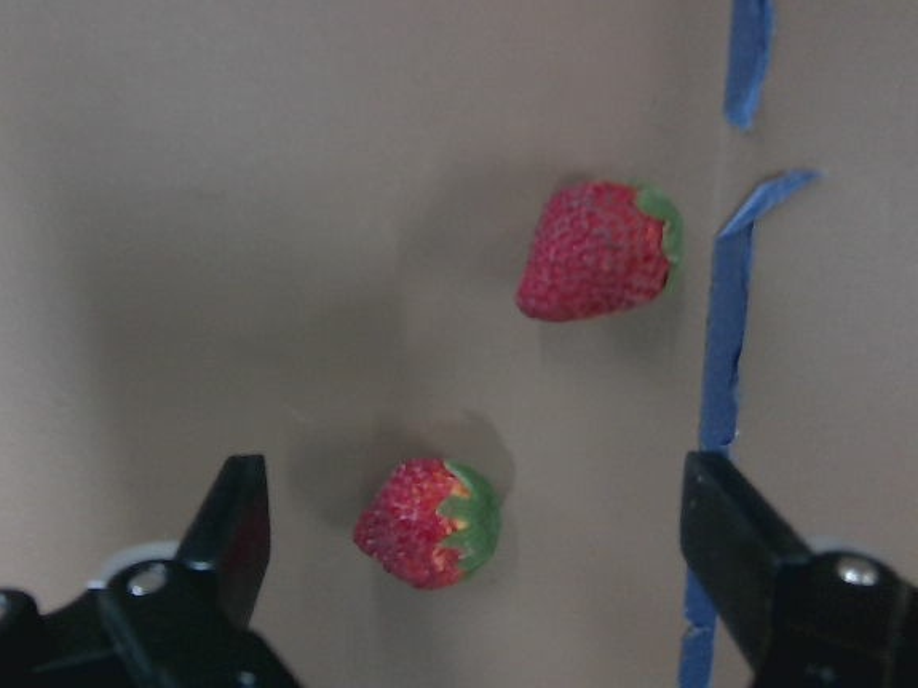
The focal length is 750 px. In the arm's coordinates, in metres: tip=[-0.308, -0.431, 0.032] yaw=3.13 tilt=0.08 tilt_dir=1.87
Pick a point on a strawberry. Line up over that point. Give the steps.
Strawberry: pixel (430, 527)
Spot straight below the gripper: (463, 406)
Error right in the picture ≈ -0.010 m
Error up in the picture ≈ -0.020 m
Picture right, in the arm's axes = (cos(yaw), sin(yaw)) = (cos(3.13), sin(3.13)) = (-1.000, 0.012)
Picture up, in the arm's axes = (-sin(yaw), cos(yaw)) = (-0.012, -1.000)
Move = error right × picture right + error up × picture up = -0.010 × (-1.000, 0.012) + (-0.020) × (-0.012, -1.000) = (0.010, 0.020) m
Goal = tip + move = (-0.308, -0.431) + (0.010, 0.020) = (-0.298, -0.411) m
Distance to move = √(0.010² + 0.020²) = 0.022 m
Lined up before moving (within 0.02 m)? 0.022 ≥ 0.02, so no
